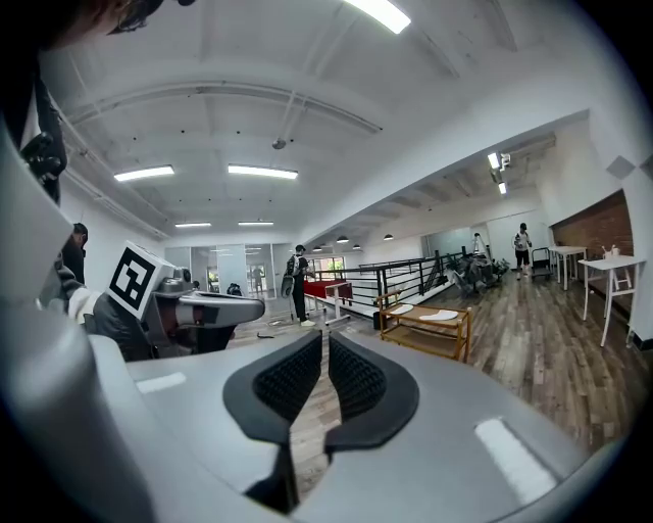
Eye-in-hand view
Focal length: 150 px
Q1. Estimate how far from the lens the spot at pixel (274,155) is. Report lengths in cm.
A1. 302.9 centimetres from the camera.

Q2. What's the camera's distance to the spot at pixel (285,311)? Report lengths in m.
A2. 4.101 metres from the camera.

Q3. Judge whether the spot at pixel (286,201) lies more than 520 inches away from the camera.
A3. No.

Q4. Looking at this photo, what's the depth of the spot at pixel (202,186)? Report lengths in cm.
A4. I'd say 349.2 centimetres.

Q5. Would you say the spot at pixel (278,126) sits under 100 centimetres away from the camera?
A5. No.

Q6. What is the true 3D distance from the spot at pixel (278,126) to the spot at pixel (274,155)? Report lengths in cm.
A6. Close to 84.4 centimetres.

